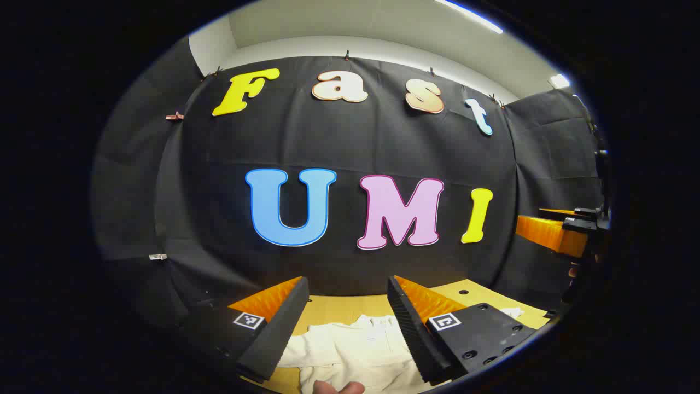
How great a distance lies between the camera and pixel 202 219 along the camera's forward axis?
552 mm

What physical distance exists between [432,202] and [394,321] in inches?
21.67

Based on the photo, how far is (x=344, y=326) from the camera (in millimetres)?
476

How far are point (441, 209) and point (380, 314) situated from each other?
0.55 meters

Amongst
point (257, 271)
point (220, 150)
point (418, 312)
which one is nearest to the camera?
point (418, 312)

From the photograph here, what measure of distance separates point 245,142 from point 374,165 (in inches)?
19.89

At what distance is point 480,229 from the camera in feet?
2.23

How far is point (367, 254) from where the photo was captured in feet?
2.12

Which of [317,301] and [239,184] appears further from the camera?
[317,301]

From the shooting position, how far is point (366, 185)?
621 millimetres

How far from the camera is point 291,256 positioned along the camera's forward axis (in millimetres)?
628

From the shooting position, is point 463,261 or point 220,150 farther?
point 463,261

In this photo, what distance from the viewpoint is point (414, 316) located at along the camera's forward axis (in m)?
0.07

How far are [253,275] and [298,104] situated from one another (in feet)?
2.76

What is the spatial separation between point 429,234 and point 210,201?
909 millimetres

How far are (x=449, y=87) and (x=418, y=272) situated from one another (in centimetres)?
112.9

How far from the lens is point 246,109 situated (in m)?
0.54

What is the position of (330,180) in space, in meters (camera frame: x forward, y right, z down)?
(0.600, -0.068, -0.078)

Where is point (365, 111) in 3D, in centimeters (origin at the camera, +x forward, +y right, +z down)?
(61.9, 6.2, -40.5)

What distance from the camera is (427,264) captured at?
0.68 meters

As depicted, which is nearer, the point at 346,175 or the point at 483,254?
the point at 346,175

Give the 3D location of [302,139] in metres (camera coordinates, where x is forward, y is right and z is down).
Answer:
(0.587, -0.171, -0.254)

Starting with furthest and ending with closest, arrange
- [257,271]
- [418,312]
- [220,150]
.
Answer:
[257,271] → [220,150] → [418,312]
